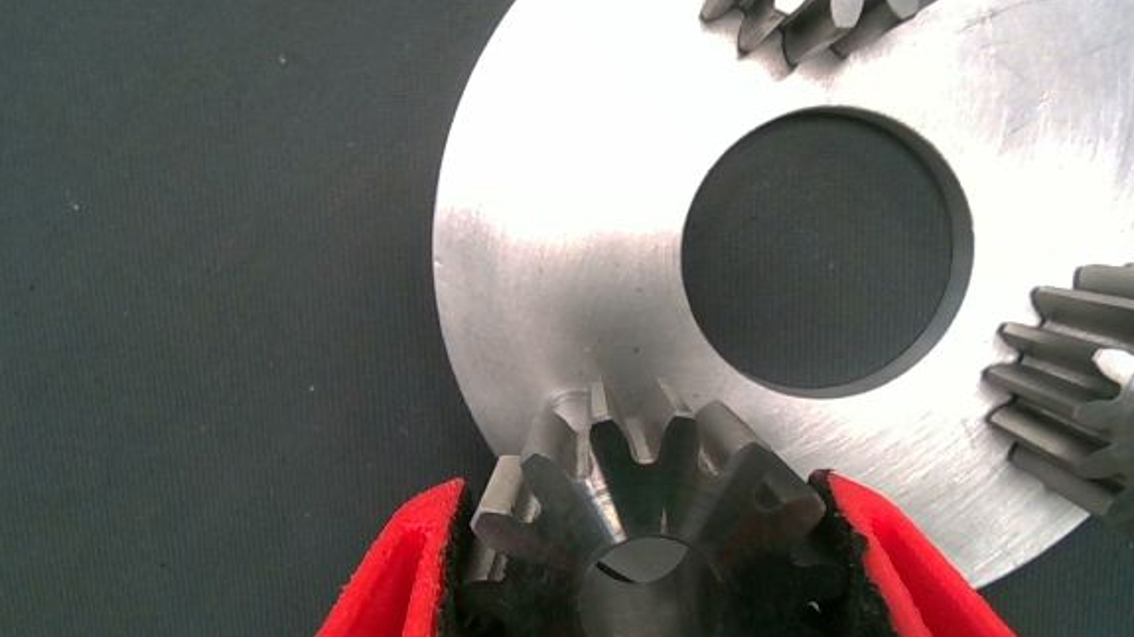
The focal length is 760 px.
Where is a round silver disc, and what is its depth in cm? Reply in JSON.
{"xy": [567, 233], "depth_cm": 13.1}
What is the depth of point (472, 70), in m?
0.134
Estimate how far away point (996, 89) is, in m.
0.126
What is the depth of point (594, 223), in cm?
13.1
